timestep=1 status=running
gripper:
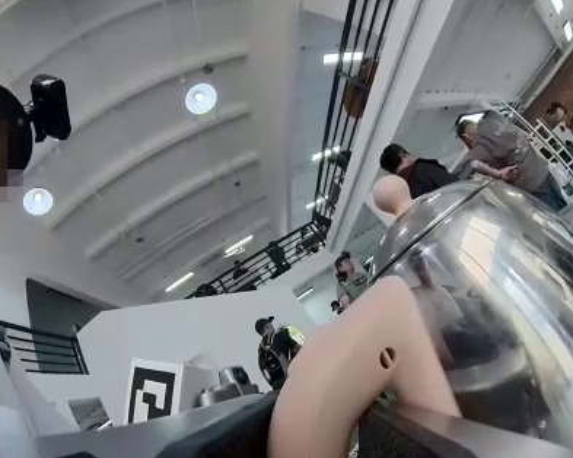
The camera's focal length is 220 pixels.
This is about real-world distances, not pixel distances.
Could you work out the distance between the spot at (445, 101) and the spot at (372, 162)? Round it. 1.4m
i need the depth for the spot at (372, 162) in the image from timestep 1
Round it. 3.1m
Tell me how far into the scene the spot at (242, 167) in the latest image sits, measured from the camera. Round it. 6.5m
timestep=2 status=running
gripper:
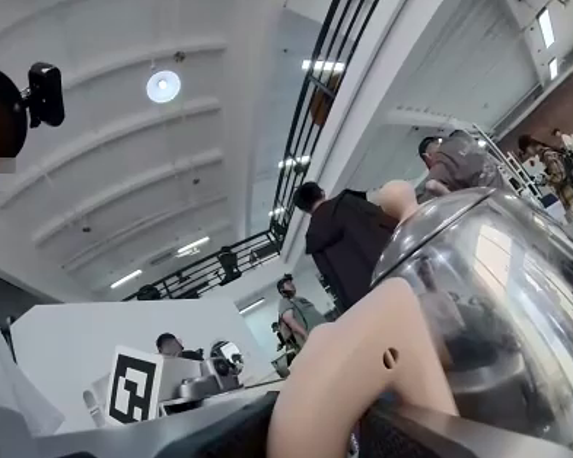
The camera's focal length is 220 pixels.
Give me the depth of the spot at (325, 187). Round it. 3.2m
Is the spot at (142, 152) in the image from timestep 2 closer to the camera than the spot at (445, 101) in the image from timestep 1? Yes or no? no
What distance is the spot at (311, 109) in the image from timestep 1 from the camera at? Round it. 5.6m
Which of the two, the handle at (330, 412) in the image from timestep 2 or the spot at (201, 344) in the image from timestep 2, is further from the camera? the spot at (201, 344) in the image from timestep 2
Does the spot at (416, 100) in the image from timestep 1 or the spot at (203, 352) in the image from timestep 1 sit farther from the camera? the spot at (203, 352) in the image from timestep 1
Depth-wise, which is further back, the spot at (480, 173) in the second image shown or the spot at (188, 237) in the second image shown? the spot at (188, 237) in the second image shown
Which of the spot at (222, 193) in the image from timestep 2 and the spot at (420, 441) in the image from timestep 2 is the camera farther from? the spot at (222, 193) in the image from timestep 2
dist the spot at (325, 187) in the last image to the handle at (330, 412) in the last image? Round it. 3.3m
